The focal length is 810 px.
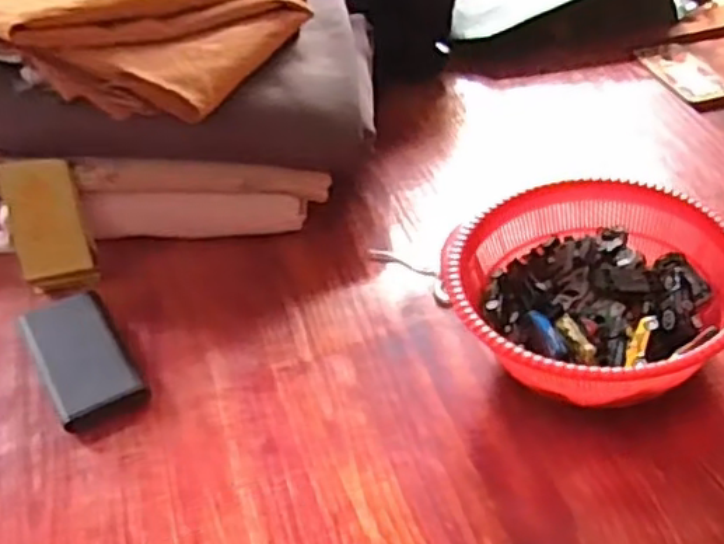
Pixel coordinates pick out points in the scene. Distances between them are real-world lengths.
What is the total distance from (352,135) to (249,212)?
0.12 metres

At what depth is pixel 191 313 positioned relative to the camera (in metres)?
0.76

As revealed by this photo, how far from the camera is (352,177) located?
0.84 m

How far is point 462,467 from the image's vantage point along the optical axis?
588mm

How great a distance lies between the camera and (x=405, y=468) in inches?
23.53

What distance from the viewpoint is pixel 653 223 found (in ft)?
2.24

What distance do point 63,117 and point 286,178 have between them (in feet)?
0.61

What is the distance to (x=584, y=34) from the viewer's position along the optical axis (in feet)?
3.41

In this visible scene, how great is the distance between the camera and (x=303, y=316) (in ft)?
2.42

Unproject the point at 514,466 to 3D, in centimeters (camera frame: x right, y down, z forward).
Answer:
(11.0, 14.2, 58.0)

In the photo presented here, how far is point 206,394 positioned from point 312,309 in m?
0.12

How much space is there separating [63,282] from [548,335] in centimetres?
45.0

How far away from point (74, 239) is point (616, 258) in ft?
1.58

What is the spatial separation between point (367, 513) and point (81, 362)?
0.29 meters

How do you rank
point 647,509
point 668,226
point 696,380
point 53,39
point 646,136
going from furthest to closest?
point 646,136 > point 53,39 > point 668,226 > point 696,380 > point 647,509

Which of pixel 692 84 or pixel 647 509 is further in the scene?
pixel 692 84

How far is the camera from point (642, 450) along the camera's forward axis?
1.845 feet

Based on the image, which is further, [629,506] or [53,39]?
[53,39]

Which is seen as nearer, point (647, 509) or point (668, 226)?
point (647, 509)

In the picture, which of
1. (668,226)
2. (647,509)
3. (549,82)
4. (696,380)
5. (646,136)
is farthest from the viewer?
(549,82)

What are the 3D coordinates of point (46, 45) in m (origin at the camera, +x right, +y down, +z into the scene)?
(-0.238, -0.176, 0.755)

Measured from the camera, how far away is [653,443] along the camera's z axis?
564 mm

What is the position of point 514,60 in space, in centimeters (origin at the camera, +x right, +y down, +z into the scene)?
(19.7, -26.9, 105.3)
